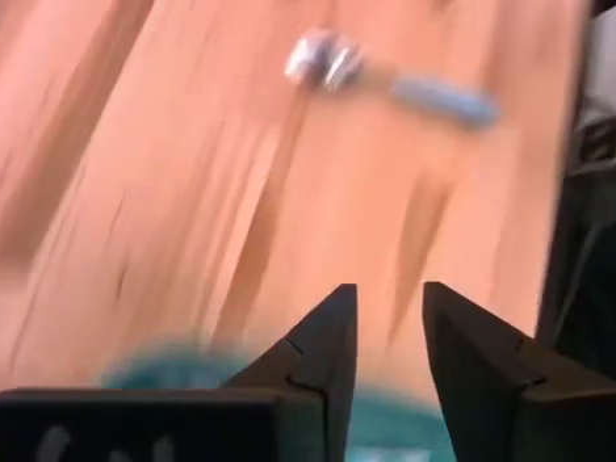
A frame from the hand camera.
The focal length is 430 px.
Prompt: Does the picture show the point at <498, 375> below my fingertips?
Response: Yes

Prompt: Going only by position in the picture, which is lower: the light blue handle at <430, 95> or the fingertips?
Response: The fingertips

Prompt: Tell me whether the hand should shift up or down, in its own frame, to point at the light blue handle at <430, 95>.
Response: Up

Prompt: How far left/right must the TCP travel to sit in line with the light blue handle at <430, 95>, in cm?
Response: Right 4.1 centimeters

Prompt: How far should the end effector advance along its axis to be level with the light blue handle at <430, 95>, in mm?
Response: ~219 millimeters

